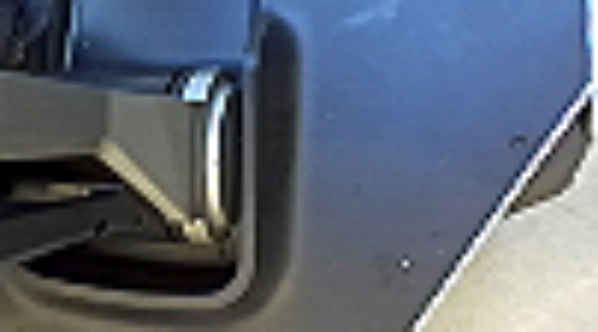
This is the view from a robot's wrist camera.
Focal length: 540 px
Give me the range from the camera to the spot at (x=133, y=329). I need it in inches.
Approximately 16.3 inches
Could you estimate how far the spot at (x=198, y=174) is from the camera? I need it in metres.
Approximately 0.328 metres
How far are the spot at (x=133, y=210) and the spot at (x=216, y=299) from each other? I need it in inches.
Approximately 4.4 inches
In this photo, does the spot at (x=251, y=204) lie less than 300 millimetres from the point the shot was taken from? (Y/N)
N
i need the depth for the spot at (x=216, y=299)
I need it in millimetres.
Approximately 375 millimetres
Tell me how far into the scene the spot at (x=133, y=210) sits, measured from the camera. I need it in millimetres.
Approximately 291 millimetres
